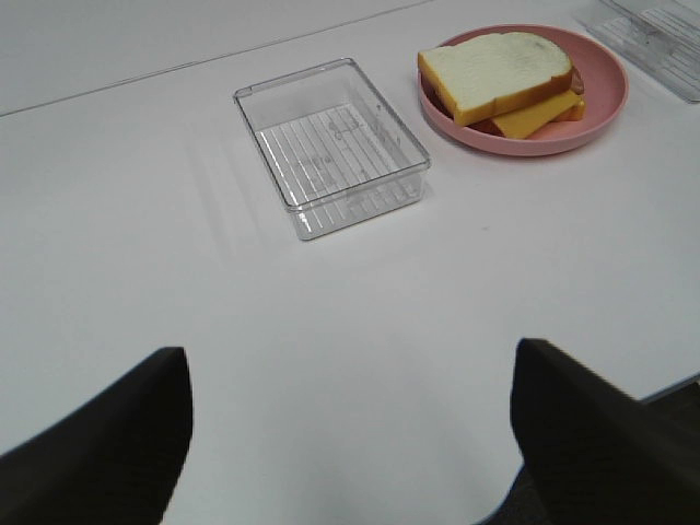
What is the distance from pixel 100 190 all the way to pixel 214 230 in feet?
0.46

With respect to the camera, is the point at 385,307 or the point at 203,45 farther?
the point at 203,45

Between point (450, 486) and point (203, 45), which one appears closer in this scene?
point (450, 486)

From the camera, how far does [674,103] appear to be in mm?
563

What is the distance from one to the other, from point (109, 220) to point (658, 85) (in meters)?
0.58

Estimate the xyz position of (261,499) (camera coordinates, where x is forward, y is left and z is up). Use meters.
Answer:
(0.337, 0.053, -0.162)

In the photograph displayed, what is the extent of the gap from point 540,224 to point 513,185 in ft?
0.17

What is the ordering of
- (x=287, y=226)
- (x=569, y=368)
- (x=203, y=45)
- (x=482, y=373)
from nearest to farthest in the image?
(x=569, y=368) < (x=482, y=373) < (x=287, y=226) < (x=203, y=45)

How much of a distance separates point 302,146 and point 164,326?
0.772 feet

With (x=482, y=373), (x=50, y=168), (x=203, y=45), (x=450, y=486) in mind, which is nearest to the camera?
(x=450, y=486)

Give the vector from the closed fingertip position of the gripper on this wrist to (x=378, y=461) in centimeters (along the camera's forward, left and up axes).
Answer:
(22.7, -2.0, -11.1)

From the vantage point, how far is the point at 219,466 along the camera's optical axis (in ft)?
1.16

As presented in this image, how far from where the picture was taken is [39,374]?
40.8cm

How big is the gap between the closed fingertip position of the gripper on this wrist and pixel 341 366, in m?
0.28

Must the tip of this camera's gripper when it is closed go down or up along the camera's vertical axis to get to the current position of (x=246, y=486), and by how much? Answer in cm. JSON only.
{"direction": "down", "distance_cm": 12.5}

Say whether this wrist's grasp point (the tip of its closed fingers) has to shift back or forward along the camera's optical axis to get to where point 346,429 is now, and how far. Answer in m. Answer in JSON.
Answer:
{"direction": "forward", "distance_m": 0.242}

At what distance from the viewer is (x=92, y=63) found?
701mm

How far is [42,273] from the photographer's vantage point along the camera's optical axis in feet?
1.55

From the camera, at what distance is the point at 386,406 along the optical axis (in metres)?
0.37

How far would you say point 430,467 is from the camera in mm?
342

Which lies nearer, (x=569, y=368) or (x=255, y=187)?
(x=569, y=368)

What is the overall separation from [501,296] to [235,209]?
0.25 metres

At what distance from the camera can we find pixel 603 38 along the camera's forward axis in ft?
2.13

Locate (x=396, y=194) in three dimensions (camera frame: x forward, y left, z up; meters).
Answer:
(0.482, -0.043, 0.040)

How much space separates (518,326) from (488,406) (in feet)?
0.23

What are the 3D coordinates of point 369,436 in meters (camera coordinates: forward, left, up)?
(0.358, -0.014, -0.131)

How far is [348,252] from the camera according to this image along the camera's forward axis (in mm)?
465
